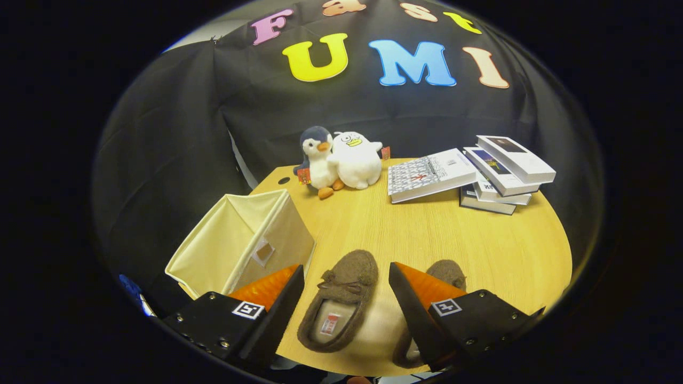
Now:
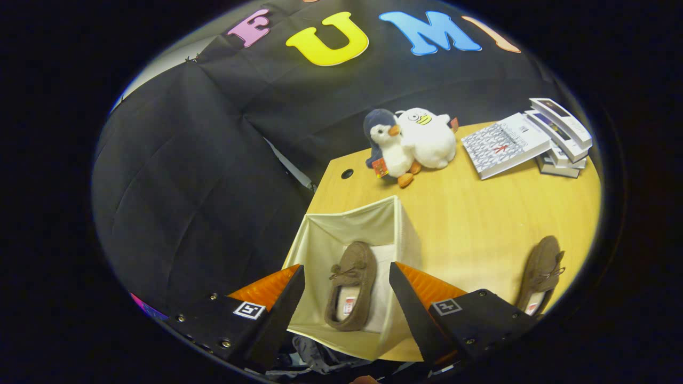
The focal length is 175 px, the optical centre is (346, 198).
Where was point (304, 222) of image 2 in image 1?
[221, 200]
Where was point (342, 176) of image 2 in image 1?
[279, 182]
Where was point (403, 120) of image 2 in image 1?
[337, 140]
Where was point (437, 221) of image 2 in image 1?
[336, 230]
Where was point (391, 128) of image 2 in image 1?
[321, 144]
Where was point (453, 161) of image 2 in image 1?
[374, 185]
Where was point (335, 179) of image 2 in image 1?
[273, 183]
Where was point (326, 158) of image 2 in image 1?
[273, 164]
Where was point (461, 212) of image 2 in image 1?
[361, 226]
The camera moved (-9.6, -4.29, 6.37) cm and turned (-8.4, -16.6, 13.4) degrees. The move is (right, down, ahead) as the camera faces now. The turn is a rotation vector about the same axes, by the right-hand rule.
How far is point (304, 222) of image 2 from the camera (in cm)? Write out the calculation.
Same point in image 1: (221, 200)
Lens distortion: too large to triangulate
Estimated depth ≈ 32.6 cm
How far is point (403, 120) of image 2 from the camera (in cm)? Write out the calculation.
Same point in image 1: (337, 140)
Lens distortion: too large to triangulate
Estimated depth ≈ 41.9 cm
